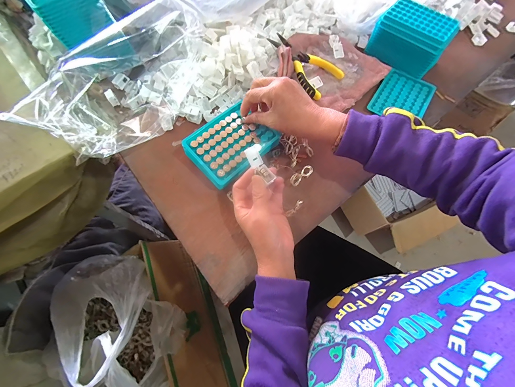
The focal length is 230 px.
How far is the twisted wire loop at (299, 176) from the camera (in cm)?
37.4
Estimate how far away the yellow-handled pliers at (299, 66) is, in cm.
44.7
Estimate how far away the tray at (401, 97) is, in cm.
45.1
